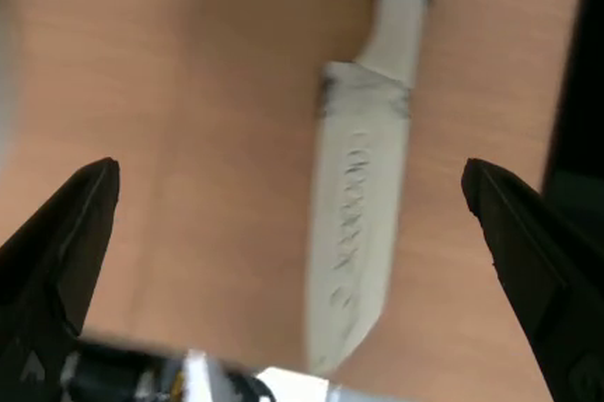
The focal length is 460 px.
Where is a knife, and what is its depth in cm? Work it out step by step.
Location: (369, 83)
Opposite edges: (317, 143), (406, 156)
Span in the image = sqrt((406 - 317)^2 + (156 - 143)^2) = 90 px
Actual span: about 4.7 cm
Depth = focal length * actual span / span in the image = 460 * 4.7 / 90 = 24.0 cm
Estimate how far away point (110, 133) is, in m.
0.256
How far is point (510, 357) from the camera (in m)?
0.256
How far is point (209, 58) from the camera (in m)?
0.257
